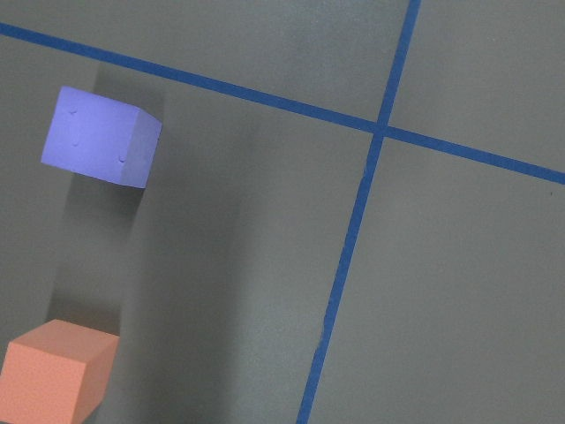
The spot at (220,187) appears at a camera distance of 36.6 centimeters.
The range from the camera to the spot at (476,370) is 37.1 centimeters.
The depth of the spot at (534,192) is 36.8 centimeters.
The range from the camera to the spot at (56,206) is 36.5 centimeters.
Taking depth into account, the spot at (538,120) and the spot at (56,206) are 44.1 centimeters apart.
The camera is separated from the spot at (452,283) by 36.9 centimeters.
